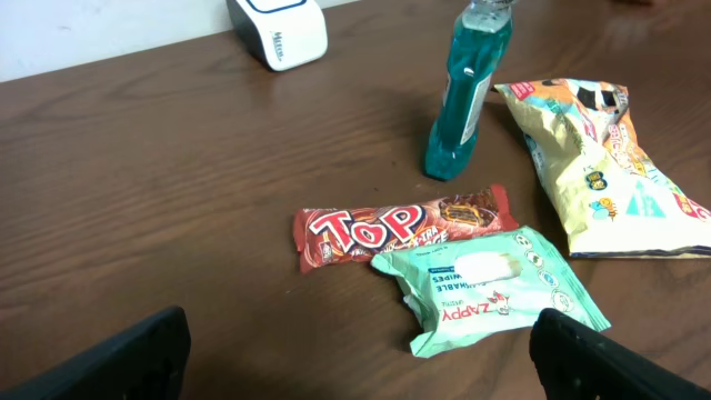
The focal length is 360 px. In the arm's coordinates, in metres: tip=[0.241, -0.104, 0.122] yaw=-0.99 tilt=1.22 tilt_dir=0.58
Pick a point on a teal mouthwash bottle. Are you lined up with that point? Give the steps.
Teal mouthwash bottle: at (482, 26)
Spot straight below the gripper: below the image
Gap right in the image: about 0.080 m
Gap up in the image: about 0.200 m
Image right, in the arm's axes = (cos(yaw), sin(yaw)) = (cos(-0.99), sin(-0.99)) = (0.549, -0.836)
Image up, in the arm's axes = (-sin(yaw), cos(yaw)) = (0.836, 0.549)
Move = gap right * image right + gap up * image up = 0.080 * (0.549, -0.836) + 0.200 * (0.836, 0.549) = (0.211, 0.043) m
Goal = tip + move = (0.241, -0.104) + (0.211, 0.043) = (0.452, -0.061) m
Length of the move = sqrt(0.211^2 + 0.043^2) = 0.215 m
Lined up (within 0.02 m)? 0.215 >= 0.02, so no
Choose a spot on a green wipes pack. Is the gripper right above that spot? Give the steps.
Green wipes pack: at (480, 283)
Spot straight below the gripper: below the image
Gap right in the image: about 0.076 m
Gap up in the image: about 0.073 m
Image right, in the arm's axes = (cos(yaw), sin(yaw)) = (cos(-0.99), sin(-0.99)) = (0.549, -0.836)
Image up, in the arm's axes = (-sin(yaw), cos(yaw)) = (0.836, 0.549)
Move = gap right * image right + gap up * image up = 0.076 * (0.549, -0.836) + 0.073 * (0.836, 0.549) = (0.103, -0.023) m
Goal = tip + move = (0.241, -0.104) + (0.103, -0.023) = (0.344, -0.127) m
Length of the move = sqrt(0.103^2 + (-0.023)^2) = 0.106 m
Lined up (within 0.02 m)? 0.106 >= 0.02, so no
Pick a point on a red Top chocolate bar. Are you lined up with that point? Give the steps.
Red Top chocolate bar: at (339, 235)
Spot straight below the gripper: below the image
Gap right in the image: about -0.011 m
Gap up in the image: about 0.118 m
Image right, in the arm's axes = (cos(yaw), sin(yaw)) = (cos(-0.99), sin(-0.99)) = (0.549, -0.836)
Image up, in the arm's axes = (-sin(yaw), cos(yaw)) = (0.836, 0.549)
Move = gap right * image right + gap up * image up = -0.011 * (0.549, -0.836) + 0.118 * (0.836, 0.549) = (0.093, 0.074) m
Goal = tip + move = (0.241, -0.104) + (0.093, 0.074) = (0.334, -0.030) m
Length of the move = sqrt(0.093^2 + 0.074^2) = 0.119 m
Lined up (within 0.02 m)? 0.119 >= 0.02, so no
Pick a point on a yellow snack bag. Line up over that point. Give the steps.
Yellow snack bag: at (628, 215)
Spot straight below the gripper: below the image
Gap right in the image: about 0.186 m
Gap up in the image: about 0.121 m
Image right, in the arm's axes = (cos(yaw), sin(yaw)) = (cos(-0.99), sin(-0.99)) = (0.549, -0.836)
Image up, in the arm's axes = (-sin(yaw), cos(yaw)) = (0.836, 0.549)
Move = gap right * image right + gap up * image up = 0.186 * (0.549, -0.836) + 0.121 * (0.836, 0.549) = (0.203, -0.089) m
Goal = tip + move = (0.241, -0.104) + (0.203, -0.089) = (0.444, -0.193) m
Length of the move = sqrt(0.203^2 + (-0.089)^2) = 0.222 m
Lined up before moving (within 0.02 m)? 0.222 >= 0.02, so no
